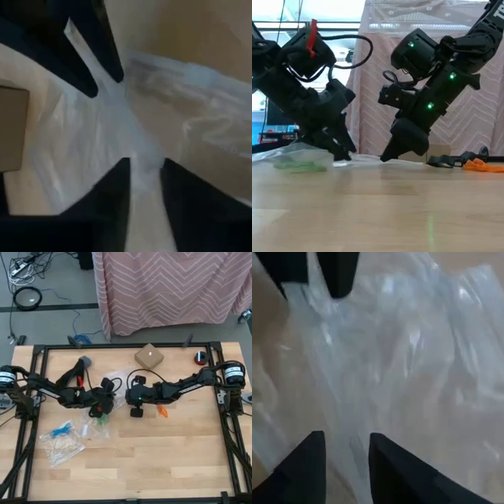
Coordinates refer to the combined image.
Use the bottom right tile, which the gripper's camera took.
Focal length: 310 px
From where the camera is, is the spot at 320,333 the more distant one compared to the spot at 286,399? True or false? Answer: true
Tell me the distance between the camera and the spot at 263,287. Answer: 13.4 centimetres
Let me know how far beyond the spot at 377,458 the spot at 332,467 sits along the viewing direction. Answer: 3.1 centimetres
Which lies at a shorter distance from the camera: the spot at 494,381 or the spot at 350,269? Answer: the spot at 350,269
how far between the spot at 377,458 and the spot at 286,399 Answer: 5.0 centimetres
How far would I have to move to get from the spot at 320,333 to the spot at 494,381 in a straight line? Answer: 10.2 centimetres
